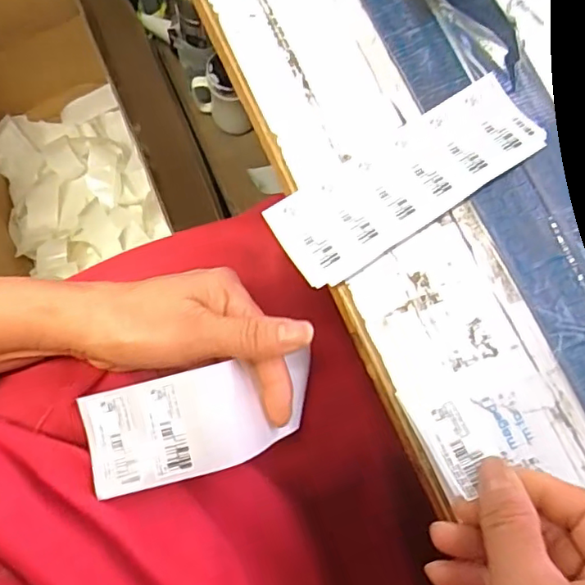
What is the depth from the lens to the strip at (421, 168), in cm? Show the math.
Opposite edges: (287, 255), (522, 112)
Physical size across the view ≈ 15.8 cm
Size in pixels = √((522 − 287)² + (255 − 112)²) = 275 px
Focal length ≈ 570 px
Depth = focal length × physical size / size in pixels = 570 × 15.8 / 275 = 32.7 cm
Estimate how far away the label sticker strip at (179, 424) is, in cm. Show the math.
Opposite edges: (89, 449), (306, 394)
Physical size across the view ≈ 11.8 cm
Size in pixels = √((306 − 89)² + (449 − 394)²) = 224 px
Depth = focal length × physical size / size in pixels = 570 × 11.8 / 224 = 30.0 cm
